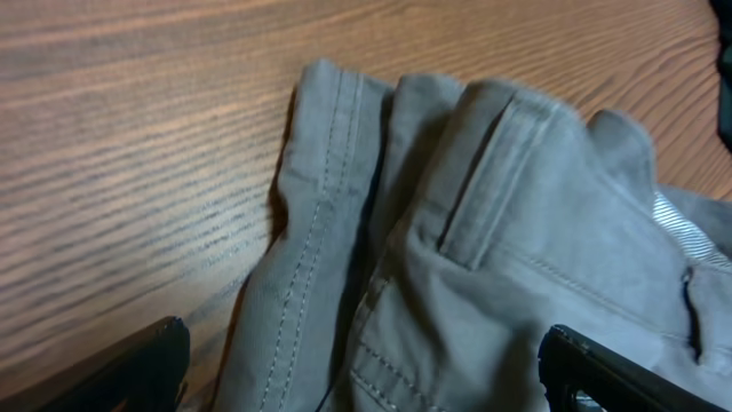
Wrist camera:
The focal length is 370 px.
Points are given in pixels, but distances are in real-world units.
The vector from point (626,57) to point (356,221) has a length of 0.275 m.
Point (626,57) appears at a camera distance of 0.286 m.
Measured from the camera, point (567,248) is 0.118 m away.
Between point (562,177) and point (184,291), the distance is 0.128 m.
